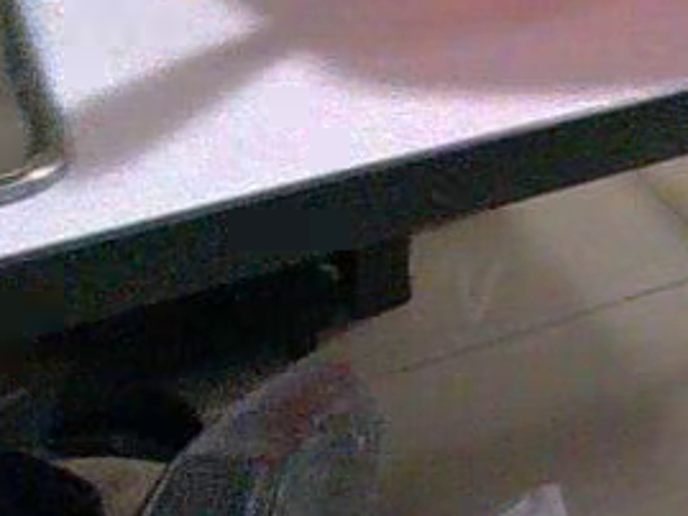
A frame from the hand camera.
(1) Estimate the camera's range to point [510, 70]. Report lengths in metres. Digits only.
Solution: 0.205
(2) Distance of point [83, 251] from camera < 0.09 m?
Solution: no
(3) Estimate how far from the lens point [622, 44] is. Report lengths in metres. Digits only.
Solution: 0.210
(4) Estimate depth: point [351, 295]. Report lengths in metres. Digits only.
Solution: 1.091
